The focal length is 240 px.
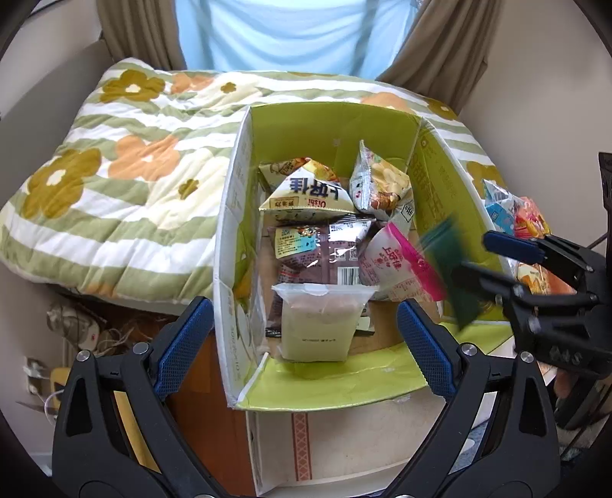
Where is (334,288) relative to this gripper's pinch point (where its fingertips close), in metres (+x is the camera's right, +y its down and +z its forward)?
(0.023, 0.006, 0.054)

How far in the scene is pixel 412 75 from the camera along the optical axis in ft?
3.423

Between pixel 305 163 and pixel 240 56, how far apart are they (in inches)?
50.77

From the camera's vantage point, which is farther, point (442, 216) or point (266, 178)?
point (266, 178)

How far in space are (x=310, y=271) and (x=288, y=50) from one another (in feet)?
4.533

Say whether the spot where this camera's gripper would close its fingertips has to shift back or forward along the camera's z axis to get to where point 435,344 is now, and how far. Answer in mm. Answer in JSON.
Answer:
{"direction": "back", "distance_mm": 61}

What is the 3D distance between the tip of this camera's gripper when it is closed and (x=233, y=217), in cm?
9.4

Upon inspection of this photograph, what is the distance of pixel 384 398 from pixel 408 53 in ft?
4.643

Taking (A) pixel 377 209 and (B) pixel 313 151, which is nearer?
(A) pixel 377 209

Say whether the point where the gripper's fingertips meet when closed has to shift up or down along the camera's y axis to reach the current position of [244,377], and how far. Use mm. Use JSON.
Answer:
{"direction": "down", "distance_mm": 62}

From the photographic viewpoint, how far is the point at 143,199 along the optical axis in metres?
0.514

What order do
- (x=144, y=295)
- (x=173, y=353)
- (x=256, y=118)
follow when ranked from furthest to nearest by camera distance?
(x=144, y=295), (x=256, y=118), (x=173, y=353)

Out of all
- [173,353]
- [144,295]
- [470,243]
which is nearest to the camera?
[173,353]

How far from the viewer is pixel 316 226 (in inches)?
9.45

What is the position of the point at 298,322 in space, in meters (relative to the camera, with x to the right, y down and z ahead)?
(-0.006, 0.068, 0.180)

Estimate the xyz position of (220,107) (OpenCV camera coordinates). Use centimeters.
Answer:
(-32.2, -48.4, 74.8)

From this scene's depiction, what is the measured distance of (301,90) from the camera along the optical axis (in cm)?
85.5

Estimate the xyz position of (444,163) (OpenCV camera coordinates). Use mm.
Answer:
(175, -93, 252)

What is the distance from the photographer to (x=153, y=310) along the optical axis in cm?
48.9

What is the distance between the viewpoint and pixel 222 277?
14.9cm

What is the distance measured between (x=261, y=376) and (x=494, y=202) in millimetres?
450

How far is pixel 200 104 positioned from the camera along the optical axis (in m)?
0.739

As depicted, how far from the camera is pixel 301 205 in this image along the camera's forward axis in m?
0.240

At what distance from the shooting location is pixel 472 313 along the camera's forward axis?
0.149 metres

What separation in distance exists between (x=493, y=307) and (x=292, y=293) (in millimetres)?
197

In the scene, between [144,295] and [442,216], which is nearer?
[442,216]

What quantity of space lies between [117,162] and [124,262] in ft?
1.077
